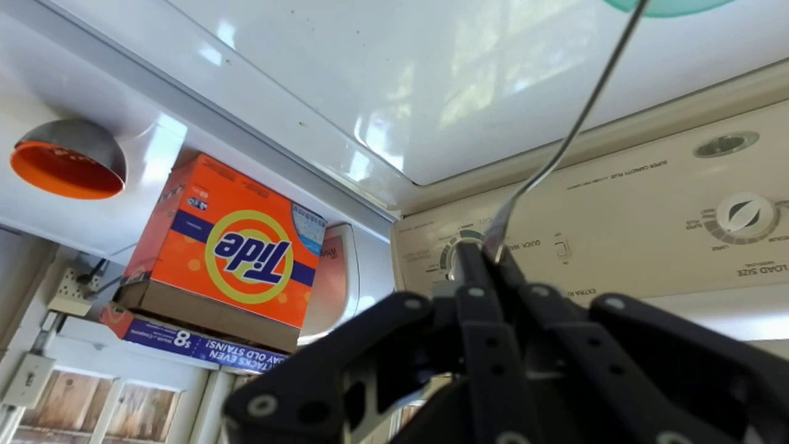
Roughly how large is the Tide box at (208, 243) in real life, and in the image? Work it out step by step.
Physical size ~ 24.1 cm
Edges: (146, 225), (314, 275)
Apparent size = sqrt((314 - 146)**2 + (275 - 225)**2) = 175 px
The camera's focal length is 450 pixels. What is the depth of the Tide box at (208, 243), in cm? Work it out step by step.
Distance = focal length * physical size / apparent size = 450 * 24.1 / 175 = 62.0 cm
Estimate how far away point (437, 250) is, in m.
0.614
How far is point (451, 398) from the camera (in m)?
0.089
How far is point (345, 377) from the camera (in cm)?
9.4
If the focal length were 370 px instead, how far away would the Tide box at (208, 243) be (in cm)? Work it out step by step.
Distance = focal length * physical size / apparent size = 370 * 24.1 / 175 = 51.0 cm
